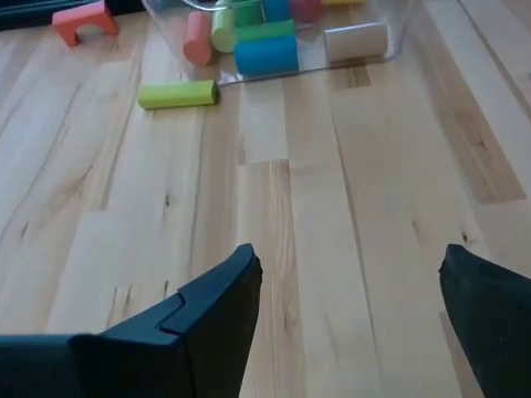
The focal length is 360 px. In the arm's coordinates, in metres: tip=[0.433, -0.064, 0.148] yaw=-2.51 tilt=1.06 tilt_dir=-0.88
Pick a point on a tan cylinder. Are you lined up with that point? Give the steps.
Tan cylinder: pixel (358, 40)
Spot straight below the gripper: (358, 380)
Error right in the picture ≈ 0.026 m
Error up in the picture ≈ 0.306 m
Picture right, in the arm's axes = (cos(yaw), sin(yaw)) = (cos(-2.51), sin(-2.51)) = (-0.807, -0.590)
Picture up, in the arm's axes = (-sin(yaw), cos(yaw)) = (0.590, -0.807)
Move = error right × picture right + error up × picture up = 0.026 × (-0.807, -0.590) + 0.306 × (0.590, -0.807) = (0.160, -0.262) m
Goal = tip + move = (0.433, -0.064) + (0.160, -0.262) = (0.593, -0.326) m
Distance to move = √(0.160² + (-0.262)²) = 0.307 m
Lined up (within 0.02 m)? 0.307 ≥ 0.02, so no
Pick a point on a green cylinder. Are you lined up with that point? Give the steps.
Green cylinder: pixel (277, 29)
Spot straight below the gripper: (358, 380)
Error right in the picture ≈ -0.057 m
Error up in the picture ≈ 0.317 m
Picture right, in the arm's axes = (cos(yaw), sin(yaw)) = (cos(-2.51), sin(-2.51)) = (-0.807, -0.590)
Picture up, in the arm's axes = (-sin(yaw), cos(yaw)) = (0.590, -0.807)
Move = error right × picture right + error up × picture up = -0.057 × (-0.807, -0.590) + 0.317 × (0.590, -0.807) = (0.233, -0.222) m
Goal = tip + move = (0.433, -0.064) + (0.233, -0.222) = (0.666, -0.286) m
Distance to move = √(0.233² + (-0.222)²) = 0.322 m
Lined up (within 0.02 m)? 0.322 ≥ 0.02, so no
